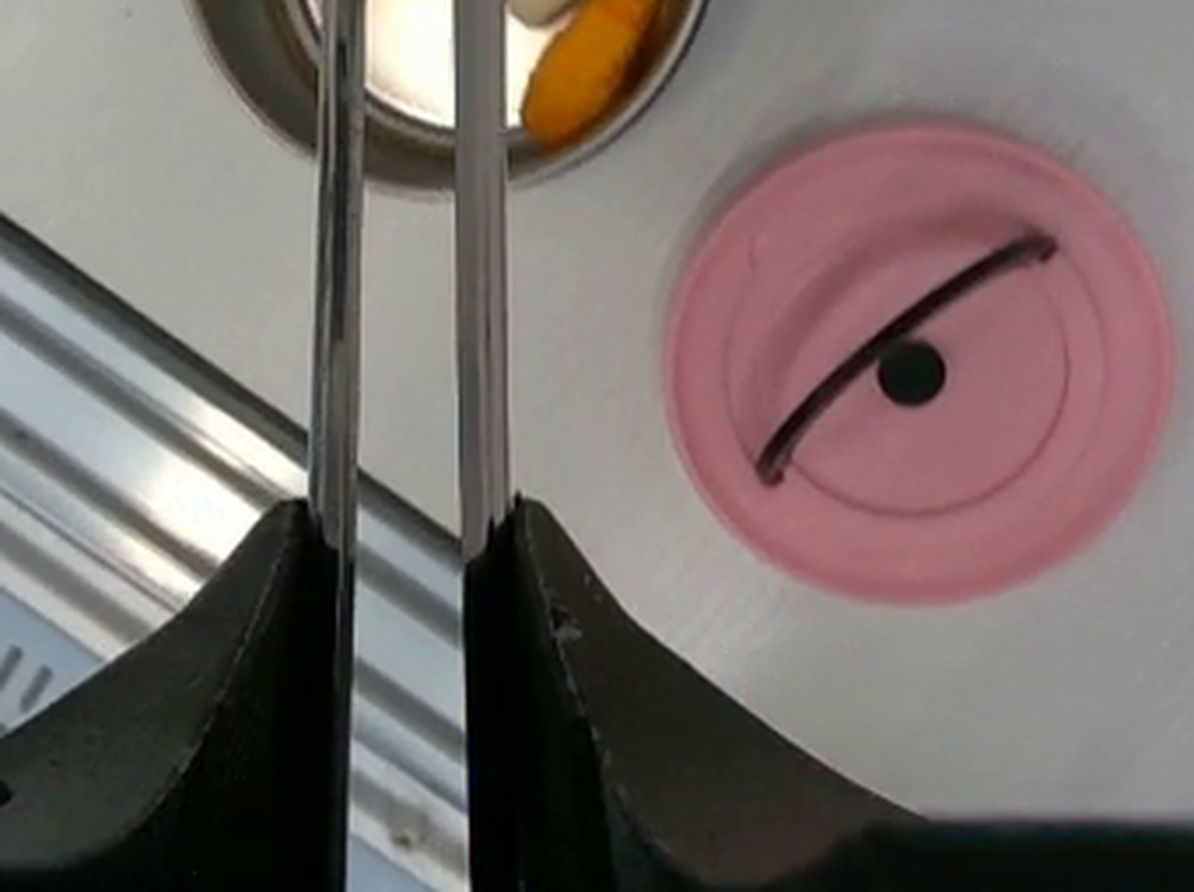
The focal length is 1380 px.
Any idea how wide the pink lid is?
12.1 centimeters
